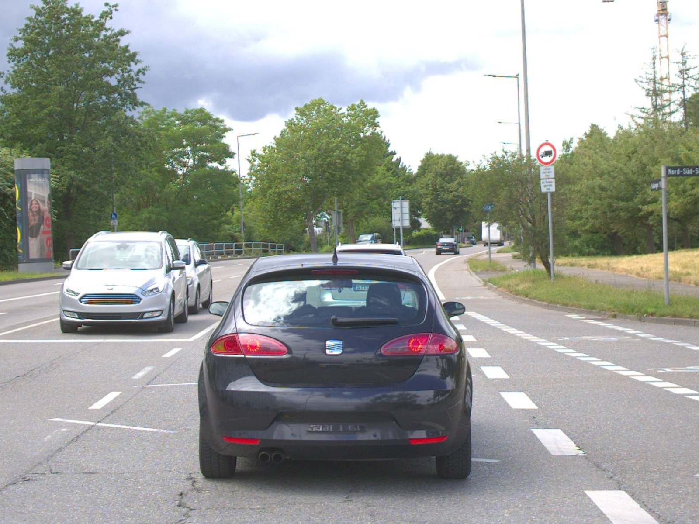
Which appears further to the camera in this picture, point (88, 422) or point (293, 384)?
point (88, 422)

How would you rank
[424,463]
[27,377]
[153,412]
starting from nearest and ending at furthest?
[424,463]
[153,412]
[27,377]

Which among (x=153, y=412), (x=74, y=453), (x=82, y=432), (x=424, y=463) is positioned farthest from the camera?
(x=153, y=412)

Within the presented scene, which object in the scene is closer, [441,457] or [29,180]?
[441,457]

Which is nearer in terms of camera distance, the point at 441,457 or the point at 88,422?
the point at 441,457

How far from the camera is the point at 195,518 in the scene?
27.9ft

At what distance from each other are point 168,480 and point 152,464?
1.94ft

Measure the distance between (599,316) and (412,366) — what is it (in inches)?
857

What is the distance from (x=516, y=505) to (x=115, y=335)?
54.5 ft

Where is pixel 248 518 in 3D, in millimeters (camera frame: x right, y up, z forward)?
(-576, -1459, 8559)

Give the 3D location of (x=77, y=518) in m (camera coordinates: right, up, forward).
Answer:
(-1.55, -1.46, 8.54)

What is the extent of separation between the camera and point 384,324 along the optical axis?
918 centimetres

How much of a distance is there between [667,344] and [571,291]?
1196 centimetres

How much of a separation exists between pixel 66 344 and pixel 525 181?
1908 centimetres

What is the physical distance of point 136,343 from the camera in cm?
2267

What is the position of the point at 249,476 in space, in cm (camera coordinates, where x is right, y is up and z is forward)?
(-57, -122, 859)

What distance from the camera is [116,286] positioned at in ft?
80.0

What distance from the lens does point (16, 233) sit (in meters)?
66.8

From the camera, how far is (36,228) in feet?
201

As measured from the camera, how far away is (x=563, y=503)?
904 centimetres

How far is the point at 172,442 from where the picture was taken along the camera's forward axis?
11599 millimetres

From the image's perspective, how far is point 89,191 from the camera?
7898cm

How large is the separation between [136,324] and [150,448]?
12.9m
